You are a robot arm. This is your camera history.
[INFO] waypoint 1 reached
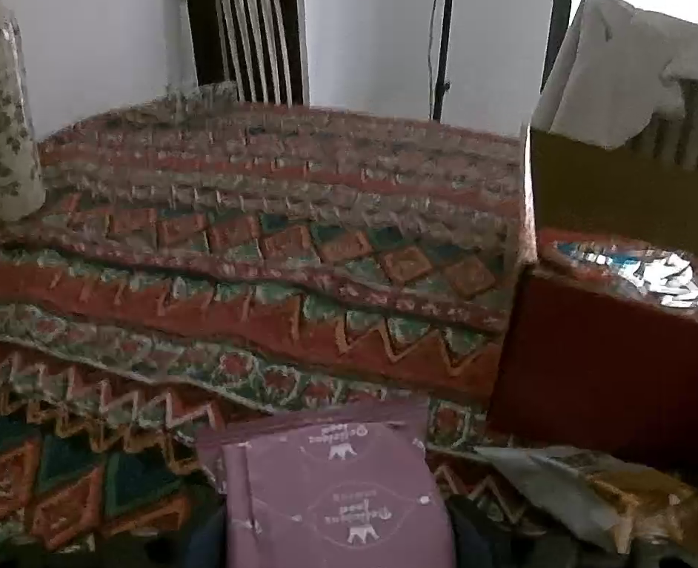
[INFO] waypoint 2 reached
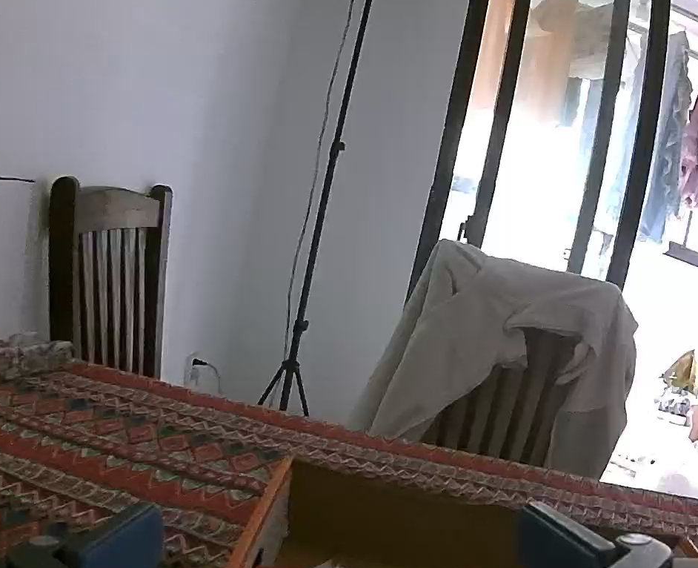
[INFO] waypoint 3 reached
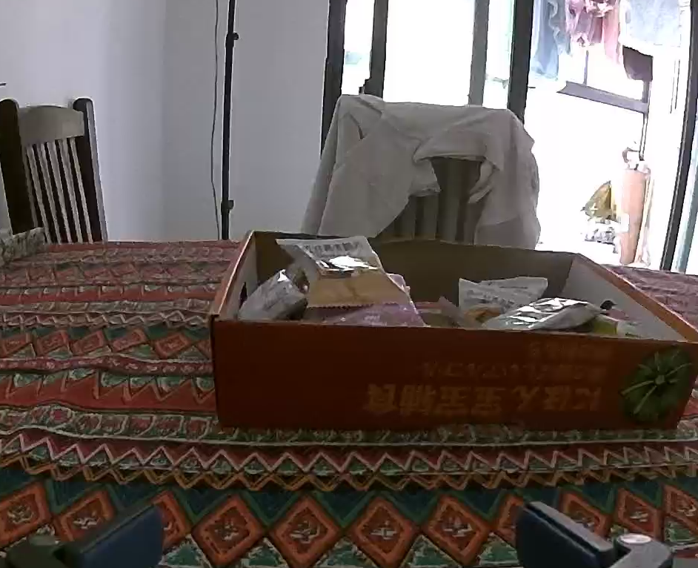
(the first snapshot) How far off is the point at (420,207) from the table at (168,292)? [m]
0.192 meters
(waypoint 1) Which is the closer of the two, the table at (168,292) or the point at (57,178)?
The table at (168,292)
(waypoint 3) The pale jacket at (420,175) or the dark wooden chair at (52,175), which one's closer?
The dark wooden chair
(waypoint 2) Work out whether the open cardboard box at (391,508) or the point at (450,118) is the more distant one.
The point at (450,118)
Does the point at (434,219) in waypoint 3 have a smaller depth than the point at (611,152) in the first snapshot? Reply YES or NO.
NO
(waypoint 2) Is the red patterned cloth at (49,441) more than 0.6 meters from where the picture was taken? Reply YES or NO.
NO
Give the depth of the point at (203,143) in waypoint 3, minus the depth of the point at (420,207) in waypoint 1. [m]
1.504 meters
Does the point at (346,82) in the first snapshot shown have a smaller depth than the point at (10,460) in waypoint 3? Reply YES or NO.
NO
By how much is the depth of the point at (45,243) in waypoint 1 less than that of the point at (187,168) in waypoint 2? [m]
0.944 meters
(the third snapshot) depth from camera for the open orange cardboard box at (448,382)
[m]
0.314 meters
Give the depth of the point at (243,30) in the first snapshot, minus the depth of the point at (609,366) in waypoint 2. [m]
-0.216 meters
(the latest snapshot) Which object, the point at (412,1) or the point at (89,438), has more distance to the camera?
The point at (412,1)
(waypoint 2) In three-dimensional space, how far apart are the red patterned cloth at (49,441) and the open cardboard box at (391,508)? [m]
0.313 meters
